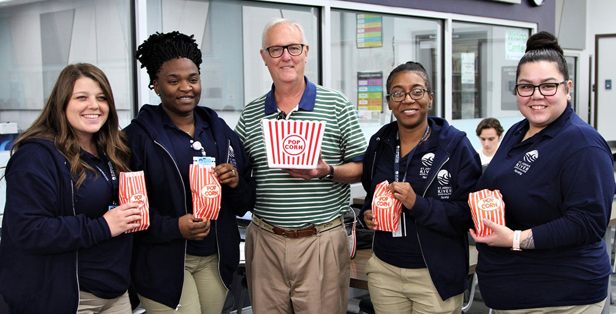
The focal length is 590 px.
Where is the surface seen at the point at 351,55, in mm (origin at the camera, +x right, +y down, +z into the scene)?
(399, -936, 5426)

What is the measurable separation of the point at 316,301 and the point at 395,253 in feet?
1.46

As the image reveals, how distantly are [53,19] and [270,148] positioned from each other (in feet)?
6.53

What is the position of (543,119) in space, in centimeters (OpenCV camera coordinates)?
(82, -13, 207)

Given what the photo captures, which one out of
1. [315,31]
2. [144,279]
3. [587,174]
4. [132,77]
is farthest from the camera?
[315,31]

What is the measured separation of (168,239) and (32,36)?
188 cm

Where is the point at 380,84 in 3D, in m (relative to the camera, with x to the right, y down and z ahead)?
(0.69, -0.69, 5.66)

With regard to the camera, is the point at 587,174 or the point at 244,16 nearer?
the point at 587,174

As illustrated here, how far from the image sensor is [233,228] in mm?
2564

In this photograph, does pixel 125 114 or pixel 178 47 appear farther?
pixel 125 114

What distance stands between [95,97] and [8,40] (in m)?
1.53

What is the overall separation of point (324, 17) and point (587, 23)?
8.46 meters

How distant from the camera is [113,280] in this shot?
2.19 meters

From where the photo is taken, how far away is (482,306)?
4746 mm

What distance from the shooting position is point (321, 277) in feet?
8.46

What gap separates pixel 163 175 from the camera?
2367 millimetres

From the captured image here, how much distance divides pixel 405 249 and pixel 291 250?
1.67 feet

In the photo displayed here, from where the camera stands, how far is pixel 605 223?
1962 mm

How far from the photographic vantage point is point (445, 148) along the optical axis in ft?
7.60

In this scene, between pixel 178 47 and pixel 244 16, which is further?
pixel 244 16

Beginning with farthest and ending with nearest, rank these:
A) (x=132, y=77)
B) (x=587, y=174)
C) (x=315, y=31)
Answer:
1. (x=315, y=31)
2. (x=132, y=77)
3. (x=587, y=174)

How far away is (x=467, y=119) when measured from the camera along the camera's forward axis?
22.0ft

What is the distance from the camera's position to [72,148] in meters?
2.16
